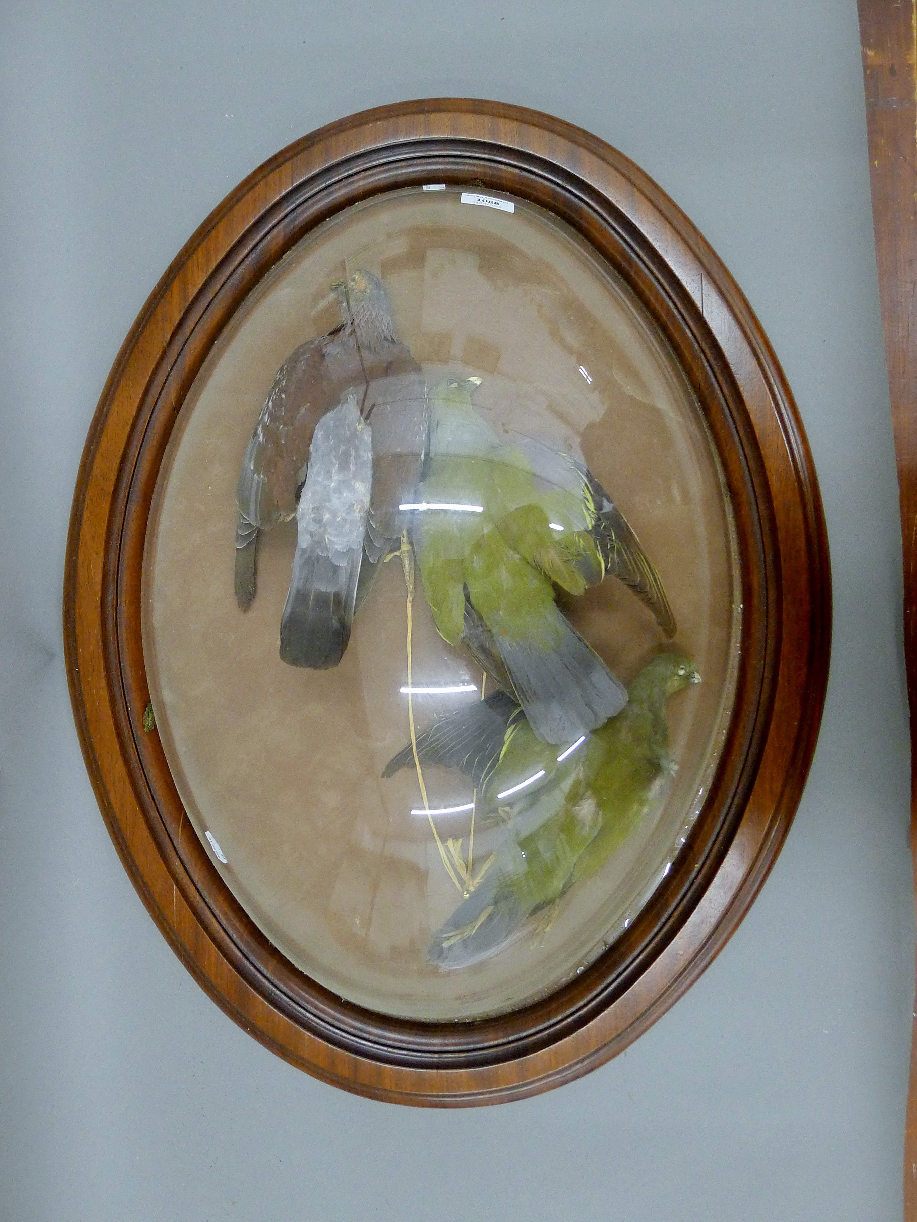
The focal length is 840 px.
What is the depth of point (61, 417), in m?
0.709
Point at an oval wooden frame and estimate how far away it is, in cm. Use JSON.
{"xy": [768, 620], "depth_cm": 60.2}
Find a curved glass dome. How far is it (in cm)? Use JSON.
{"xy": [461, 594], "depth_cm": 55.8}
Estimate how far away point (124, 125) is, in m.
0.684
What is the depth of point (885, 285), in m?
0.625
